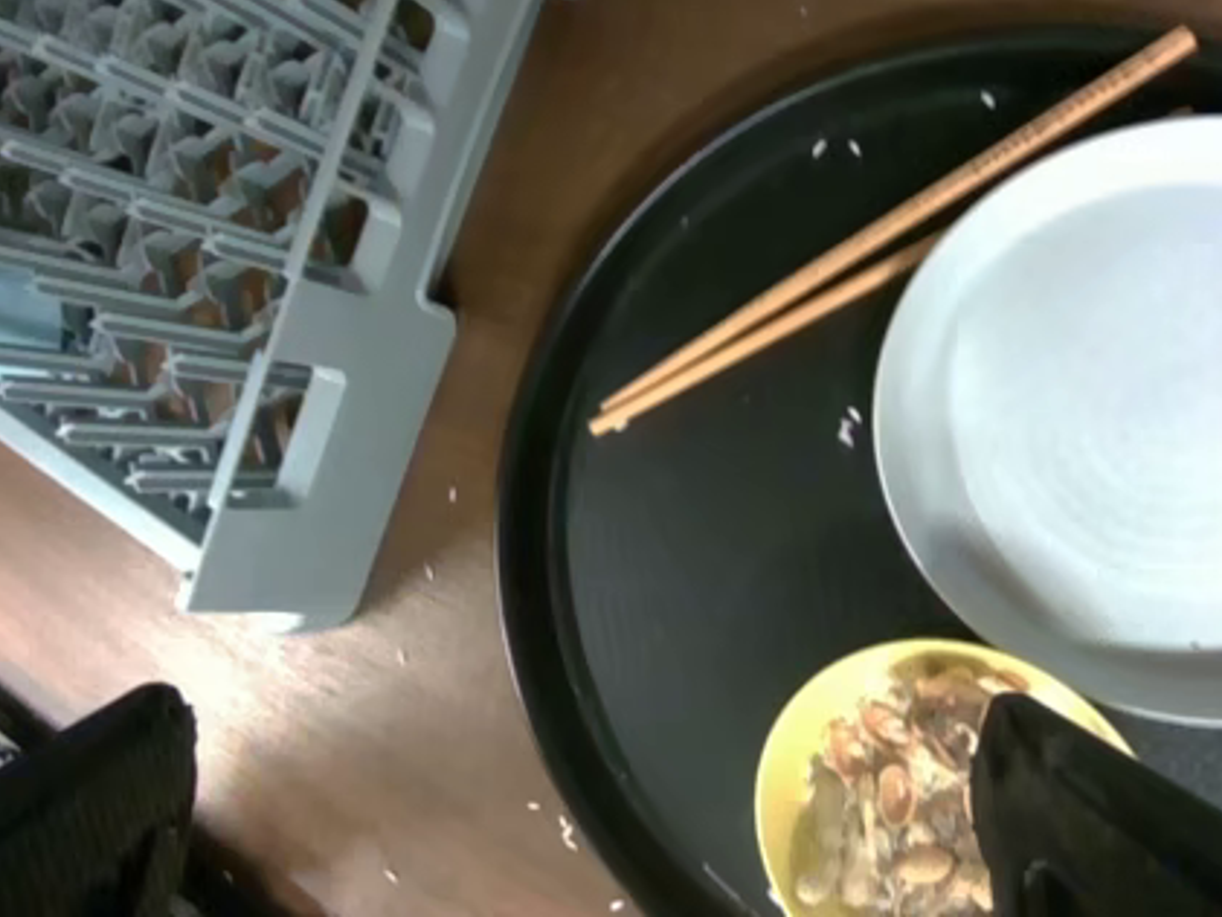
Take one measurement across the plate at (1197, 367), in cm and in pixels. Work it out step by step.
Real size ≈ 18.6 cm
Opposite edges: (1194, 120), (1194, 724)
Apparent size = 724 − 120 = 604 px
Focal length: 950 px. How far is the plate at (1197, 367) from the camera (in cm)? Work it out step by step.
Distance = focal length × real size ÷ apparent size = 950 × 18.6 ÷ 604 = 29.3 cm
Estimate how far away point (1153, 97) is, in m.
0.305
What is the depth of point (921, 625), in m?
0.338
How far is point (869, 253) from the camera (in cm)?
35.5
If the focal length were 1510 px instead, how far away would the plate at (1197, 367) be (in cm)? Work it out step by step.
Distance = focal length × real size ÷ apparent size = 1510 × 18.6 ÷ 604 = 46.5 cm
